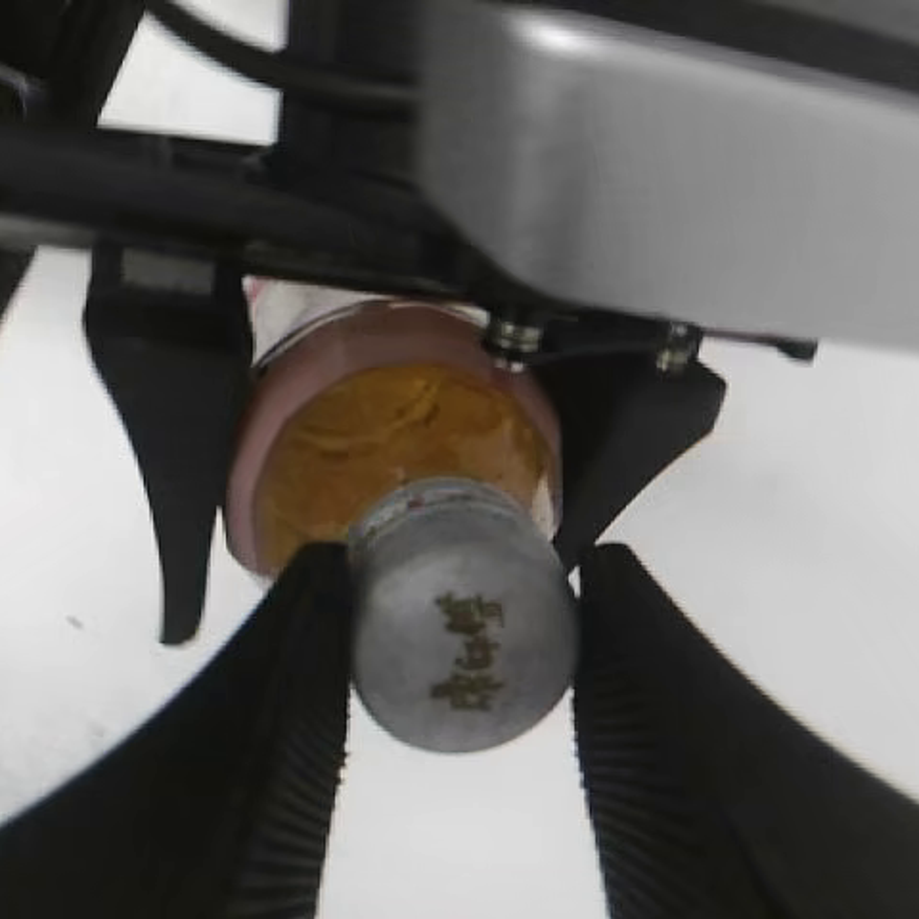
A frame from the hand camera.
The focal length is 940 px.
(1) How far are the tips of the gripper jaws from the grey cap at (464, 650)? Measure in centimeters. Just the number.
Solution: 1.6
